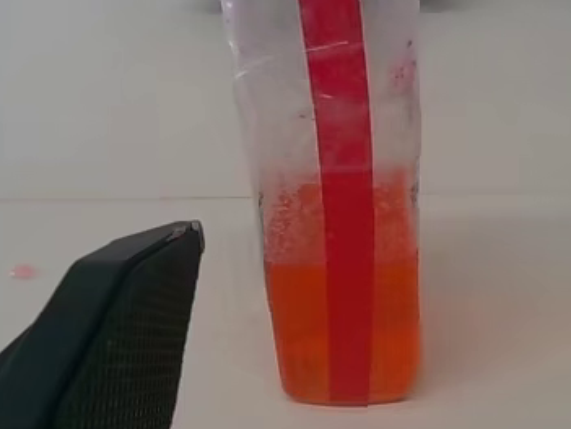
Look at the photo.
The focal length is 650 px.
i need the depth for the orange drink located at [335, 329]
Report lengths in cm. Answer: about 17.5 centimetres
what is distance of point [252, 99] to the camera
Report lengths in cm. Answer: about 14.5 centimetres
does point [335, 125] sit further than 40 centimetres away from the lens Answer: no
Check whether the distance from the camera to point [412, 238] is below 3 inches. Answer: no
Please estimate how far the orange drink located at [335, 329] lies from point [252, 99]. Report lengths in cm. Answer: about 6.7 centimetres
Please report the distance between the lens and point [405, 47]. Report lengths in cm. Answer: about 14.0 centimetres
